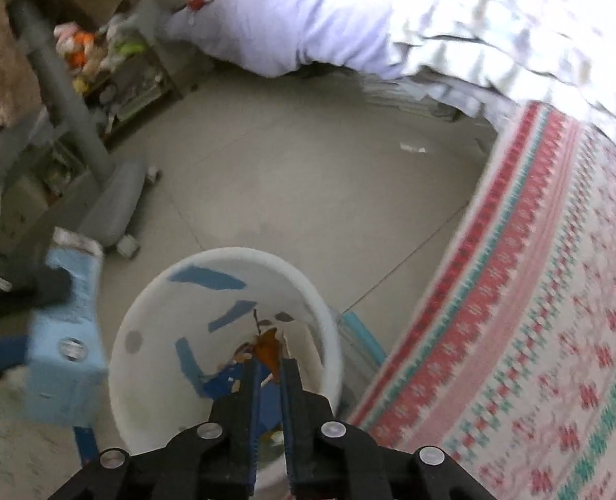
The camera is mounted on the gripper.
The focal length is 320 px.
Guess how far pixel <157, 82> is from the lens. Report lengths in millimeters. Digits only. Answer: 1240
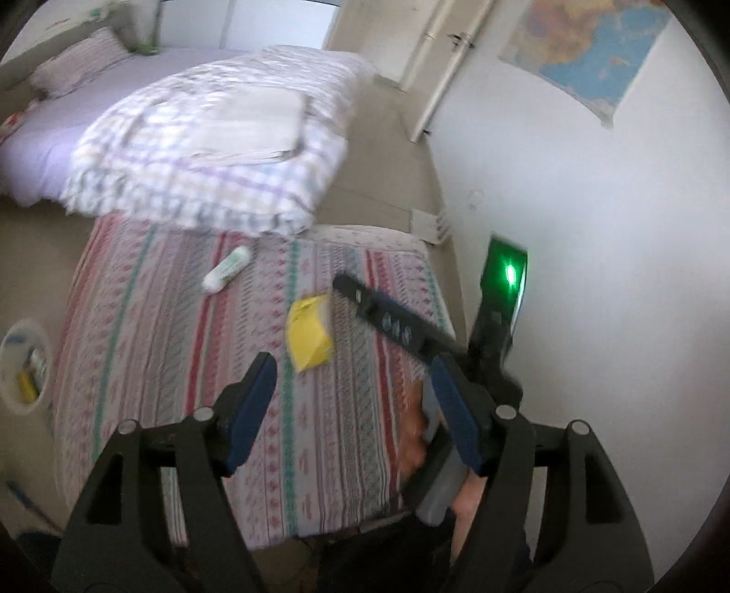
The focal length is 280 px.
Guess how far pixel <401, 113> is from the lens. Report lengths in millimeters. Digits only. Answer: 2551
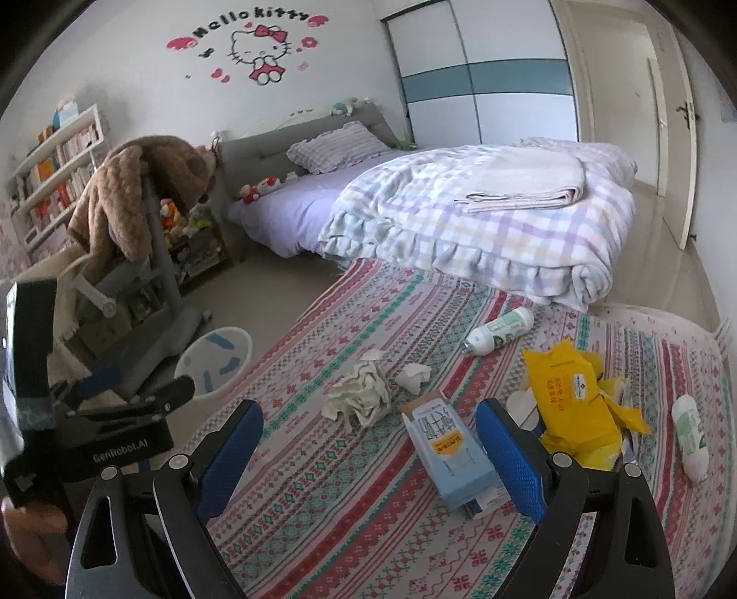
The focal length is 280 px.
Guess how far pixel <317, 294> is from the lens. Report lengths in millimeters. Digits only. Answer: 1191
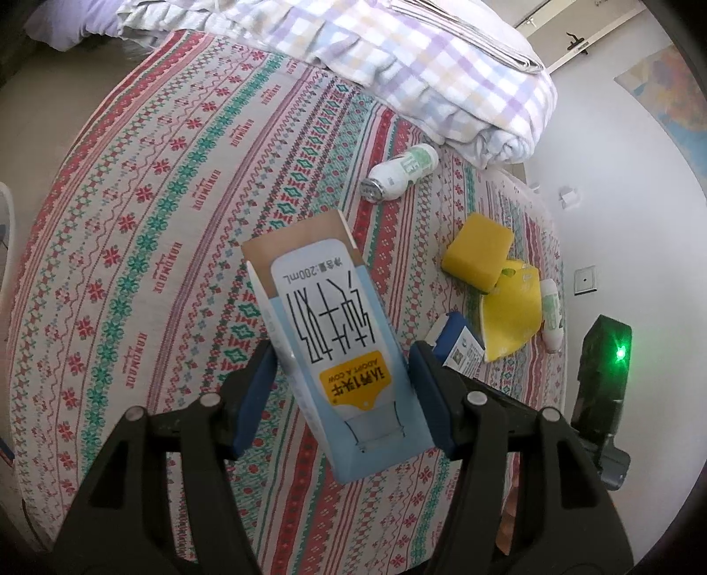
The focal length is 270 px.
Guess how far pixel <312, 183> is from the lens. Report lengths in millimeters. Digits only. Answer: 234
